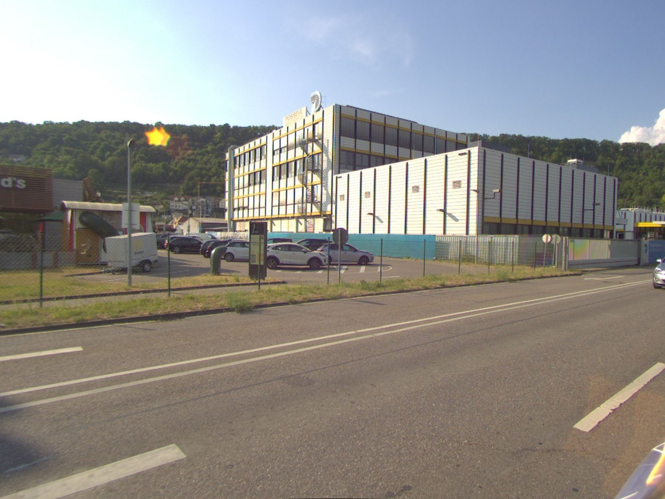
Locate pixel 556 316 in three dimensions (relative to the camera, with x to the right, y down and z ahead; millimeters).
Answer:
(4779, 1371, 8778)

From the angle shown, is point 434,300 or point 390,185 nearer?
point 434,300

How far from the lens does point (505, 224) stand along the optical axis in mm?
39327

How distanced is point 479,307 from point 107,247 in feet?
57.7

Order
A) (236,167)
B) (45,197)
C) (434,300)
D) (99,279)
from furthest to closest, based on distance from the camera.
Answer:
(236,167) > (45,197) > (99,279) > (434,300)

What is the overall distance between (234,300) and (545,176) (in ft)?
126

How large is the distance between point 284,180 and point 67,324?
5702cm

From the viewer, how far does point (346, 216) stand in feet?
163

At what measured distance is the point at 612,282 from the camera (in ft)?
54.3

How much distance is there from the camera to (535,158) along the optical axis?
126 ft

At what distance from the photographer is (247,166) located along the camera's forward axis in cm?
7543

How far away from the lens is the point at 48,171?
93.9 feet

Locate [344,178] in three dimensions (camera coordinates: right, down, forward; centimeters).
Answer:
(145, -827, 5007)

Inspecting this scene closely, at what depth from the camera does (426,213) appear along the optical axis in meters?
38.8

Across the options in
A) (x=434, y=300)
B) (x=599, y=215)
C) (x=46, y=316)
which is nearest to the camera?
(x=46, y=316)

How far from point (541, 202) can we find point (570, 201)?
5.44m

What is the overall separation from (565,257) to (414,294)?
56.6 ft

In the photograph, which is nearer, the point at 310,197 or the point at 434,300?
the point at 434,300

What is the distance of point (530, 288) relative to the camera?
46.6 ft

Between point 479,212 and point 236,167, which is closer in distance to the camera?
point 479,212

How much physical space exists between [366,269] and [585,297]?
13166 millimetres

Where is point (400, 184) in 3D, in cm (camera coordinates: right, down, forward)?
(695, -641, 4180)

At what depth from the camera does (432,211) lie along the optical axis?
38.4 metres
